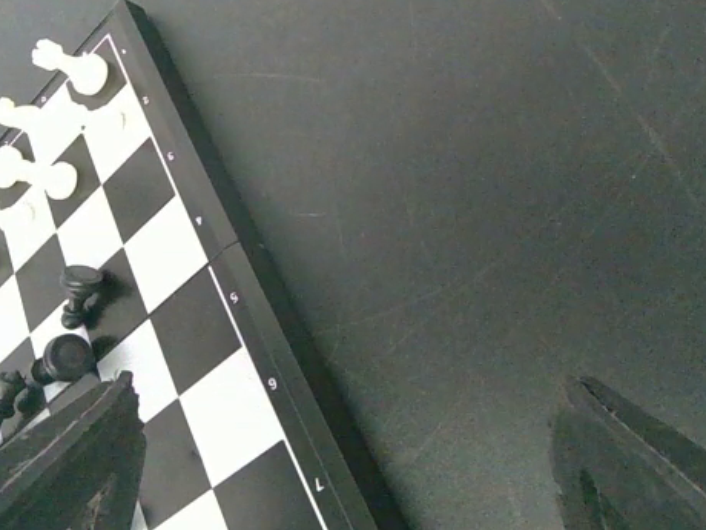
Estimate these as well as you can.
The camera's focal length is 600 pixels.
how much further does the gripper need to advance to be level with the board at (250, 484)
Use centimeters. 5 centimeters
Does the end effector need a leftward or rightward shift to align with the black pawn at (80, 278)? Left
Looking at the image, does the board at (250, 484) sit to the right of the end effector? No
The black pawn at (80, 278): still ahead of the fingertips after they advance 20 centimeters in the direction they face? No
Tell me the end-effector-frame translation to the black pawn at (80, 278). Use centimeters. Left: 10 centimeters, down: 5 centimeters and forward: 12 centimeters
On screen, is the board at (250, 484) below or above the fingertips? Below
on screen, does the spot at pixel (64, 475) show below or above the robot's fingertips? Below
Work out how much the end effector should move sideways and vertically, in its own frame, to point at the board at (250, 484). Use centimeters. Left: 3 centimeters and down: 8 centimeters
